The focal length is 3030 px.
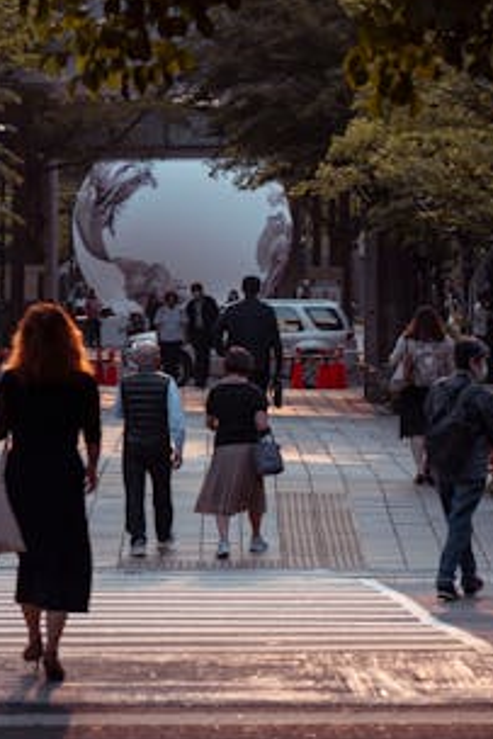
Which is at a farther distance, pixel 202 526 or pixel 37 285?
pixel 37 285

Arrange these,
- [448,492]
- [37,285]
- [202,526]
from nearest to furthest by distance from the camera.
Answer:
1. [448,492]
2. [202,526]
3. [37,285]

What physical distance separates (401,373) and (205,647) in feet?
50.5

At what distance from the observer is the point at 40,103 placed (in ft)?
249

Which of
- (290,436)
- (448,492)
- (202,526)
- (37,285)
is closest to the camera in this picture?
(448,492)

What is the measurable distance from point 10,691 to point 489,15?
4137 millimetres

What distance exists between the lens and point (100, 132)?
7924 cm

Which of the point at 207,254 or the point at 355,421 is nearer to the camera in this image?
the point at 355,421

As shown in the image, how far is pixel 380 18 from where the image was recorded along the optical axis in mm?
14834

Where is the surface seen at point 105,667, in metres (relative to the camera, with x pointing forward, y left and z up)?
(14.70, 0.69, -1.45)

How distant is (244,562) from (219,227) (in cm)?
5515

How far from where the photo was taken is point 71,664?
14798 mm

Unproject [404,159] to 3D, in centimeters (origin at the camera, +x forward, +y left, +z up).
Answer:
(3970, -207, 275)

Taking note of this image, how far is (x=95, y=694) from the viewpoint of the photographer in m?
13.5

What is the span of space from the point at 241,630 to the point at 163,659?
210 cm

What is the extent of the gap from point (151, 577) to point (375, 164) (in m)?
19.1

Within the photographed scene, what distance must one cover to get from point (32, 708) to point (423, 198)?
29.8 meters

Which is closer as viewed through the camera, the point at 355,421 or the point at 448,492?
the point at 448,492

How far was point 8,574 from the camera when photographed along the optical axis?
75.8 ft

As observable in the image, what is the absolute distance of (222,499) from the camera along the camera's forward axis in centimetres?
2469

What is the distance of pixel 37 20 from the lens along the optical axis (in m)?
13.9

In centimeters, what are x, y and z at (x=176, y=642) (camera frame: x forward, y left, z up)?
(1641, 38, -148)

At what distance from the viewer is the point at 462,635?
1655cm
